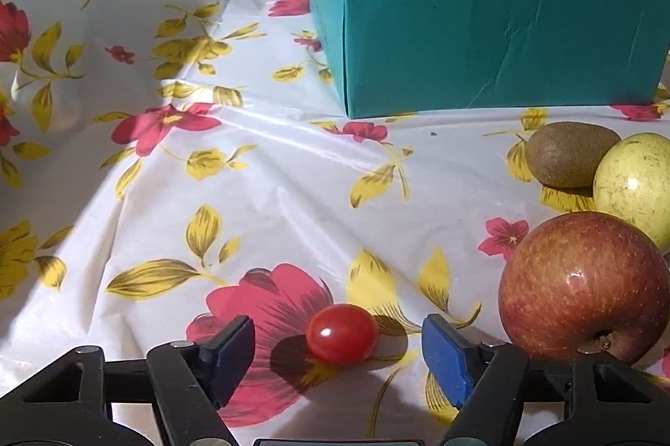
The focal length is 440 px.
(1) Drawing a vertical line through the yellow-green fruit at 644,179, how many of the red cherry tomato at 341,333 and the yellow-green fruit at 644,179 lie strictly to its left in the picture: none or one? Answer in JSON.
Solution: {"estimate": "one"}
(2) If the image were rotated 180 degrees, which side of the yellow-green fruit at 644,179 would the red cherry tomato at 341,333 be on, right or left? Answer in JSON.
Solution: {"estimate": "right"}
